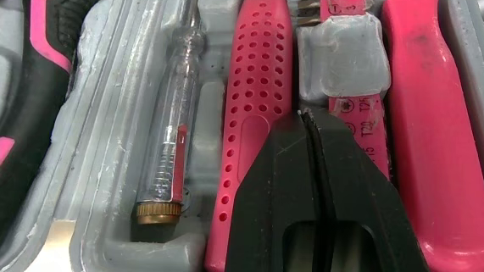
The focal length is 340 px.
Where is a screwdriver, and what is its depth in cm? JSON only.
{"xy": [439, 174], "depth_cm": 9.1}
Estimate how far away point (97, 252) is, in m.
0.09
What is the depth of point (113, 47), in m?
0.12
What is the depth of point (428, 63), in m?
0.11
